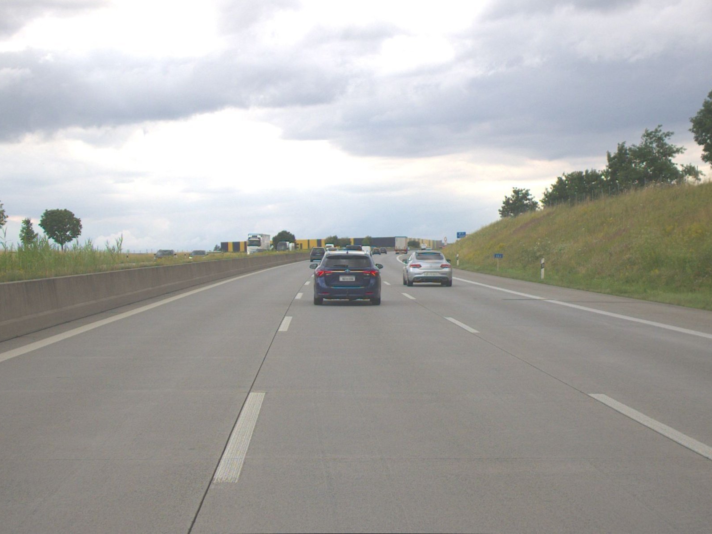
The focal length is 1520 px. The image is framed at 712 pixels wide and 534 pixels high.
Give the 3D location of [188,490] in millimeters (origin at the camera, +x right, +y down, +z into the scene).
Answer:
(-1041, 1379, 9490)

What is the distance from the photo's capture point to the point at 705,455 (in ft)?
36.6

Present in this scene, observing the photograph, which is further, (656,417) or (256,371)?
(256,371)

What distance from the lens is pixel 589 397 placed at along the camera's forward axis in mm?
15398

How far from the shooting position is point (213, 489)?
9.47 meters

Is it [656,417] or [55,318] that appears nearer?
[656,417]

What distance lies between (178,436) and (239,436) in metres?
0.49

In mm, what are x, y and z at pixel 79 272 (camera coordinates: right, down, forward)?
(-6001, 106, 33048)

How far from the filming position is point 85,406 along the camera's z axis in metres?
14.5

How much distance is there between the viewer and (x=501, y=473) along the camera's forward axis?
10.2 metres

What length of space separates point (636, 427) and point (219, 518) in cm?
529

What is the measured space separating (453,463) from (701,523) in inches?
101

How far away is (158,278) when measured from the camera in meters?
45.2

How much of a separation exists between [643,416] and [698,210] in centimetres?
6653

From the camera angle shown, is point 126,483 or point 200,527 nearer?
point 200,527

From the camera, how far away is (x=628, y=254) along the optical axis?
74250 mm

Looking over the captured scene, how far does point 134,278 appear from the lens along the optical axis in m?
39.9

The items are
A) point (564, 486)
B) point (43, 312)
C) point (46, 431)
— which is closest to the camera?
point (564, 486)

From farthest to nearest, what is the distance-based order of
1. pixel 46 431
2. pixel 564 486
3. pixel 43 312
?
pixel 43 312
pixel 46 431
pixel 564 486

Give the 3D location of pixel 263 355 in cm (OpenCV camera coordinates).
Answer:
(-129, 122, 2120)

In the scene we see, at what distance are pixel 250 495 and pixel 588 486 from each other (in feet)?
7.08

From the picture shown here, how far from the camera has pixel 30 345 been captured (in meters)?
22.8

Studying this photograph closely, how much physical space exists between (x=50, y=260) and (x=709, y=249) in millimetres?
35797
